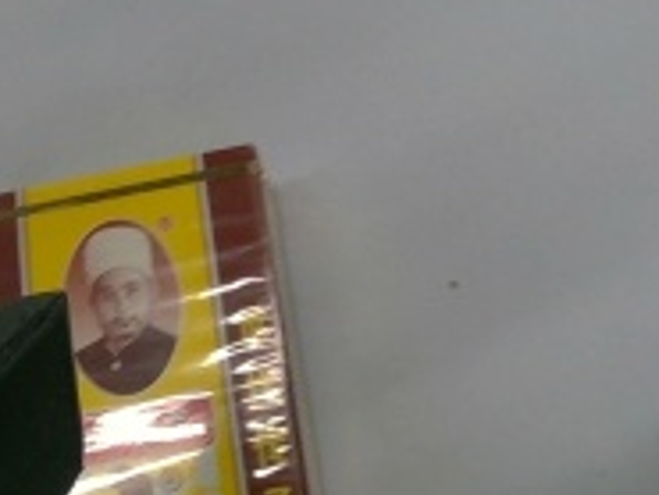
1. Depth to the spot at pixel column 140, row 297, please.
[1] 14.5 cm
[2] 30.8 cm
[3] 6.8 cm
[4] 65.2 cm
1
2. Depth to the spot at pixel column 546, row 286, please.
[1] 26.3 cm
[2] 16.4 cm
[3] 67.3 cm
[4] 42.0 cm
2
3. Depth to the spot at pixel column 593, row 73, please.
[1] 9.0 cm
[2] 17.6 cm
2
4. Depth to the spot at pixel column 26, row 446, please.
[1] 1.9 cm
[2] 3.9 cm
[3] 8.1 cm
3
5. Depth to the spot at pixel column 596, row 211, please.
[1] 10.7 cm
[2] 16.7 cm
2
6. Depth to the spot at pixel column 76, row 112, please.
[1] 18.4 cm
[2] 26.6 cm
1
